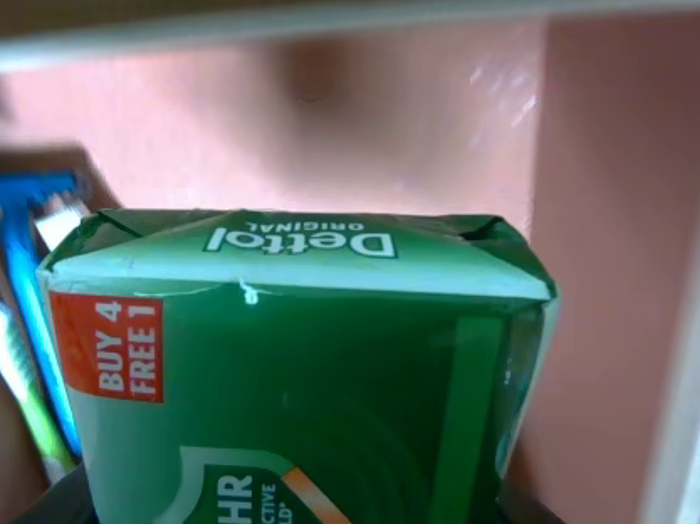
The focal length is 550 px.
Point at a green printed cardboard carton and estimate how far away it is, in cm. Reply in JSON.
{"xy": [301, 350], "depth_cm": 5.4}
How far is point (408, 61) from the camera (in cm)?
16.2
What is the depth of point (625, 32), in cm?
16.0
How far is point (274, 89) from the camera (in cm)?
16.7
